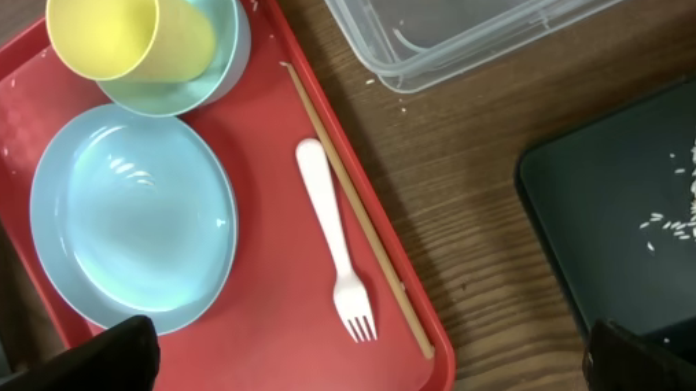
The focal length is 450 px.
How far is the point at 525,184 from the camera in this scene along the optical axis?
304 mm

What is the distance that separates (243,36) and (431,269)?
0.705 feet

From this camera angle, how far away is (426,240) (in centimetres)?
32.7

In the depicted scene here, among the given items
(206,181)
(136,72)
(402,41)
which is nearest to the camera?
(136,72)

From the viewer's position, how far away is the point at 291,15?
329 millimetres

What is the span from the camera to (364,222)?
327 mm

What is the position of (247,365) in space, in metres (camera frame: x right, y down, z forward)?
(-0.081, 0.138, 0.371)

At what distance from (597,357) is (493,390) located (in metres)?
0.270

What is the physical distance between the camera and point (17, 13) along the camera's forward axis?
386 mm

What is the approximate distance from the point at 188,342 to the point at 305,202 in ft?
0.521

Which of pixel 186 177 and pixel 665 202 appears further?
pixel 186 177

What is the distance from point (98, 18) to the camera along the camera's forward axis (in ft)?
0.892

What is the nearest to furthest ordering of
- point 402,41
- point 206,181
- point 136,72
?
point 136,72, point 402,41, point 206,181

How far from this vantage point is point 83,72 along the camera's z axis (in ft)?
0.884

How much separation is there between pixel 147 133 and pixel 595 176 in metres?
0.335

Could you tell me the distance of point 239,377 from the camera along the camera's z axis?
374mm

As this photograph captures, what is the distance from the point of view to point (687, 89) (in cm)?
27.3

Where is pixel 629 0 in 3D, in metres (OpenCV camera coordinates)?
(0.184, -0.127, 0.275)

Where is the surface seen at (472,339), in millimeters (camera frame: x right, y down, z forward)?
(92, 106, 328)

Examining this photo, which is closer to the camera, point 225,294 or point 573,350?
point 573,350

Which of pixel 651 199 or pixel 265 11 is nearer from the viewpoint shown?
pixel 651 199

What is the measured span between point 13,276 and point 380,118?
36.3cm

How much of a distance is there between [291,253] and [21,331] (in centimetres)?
27.5
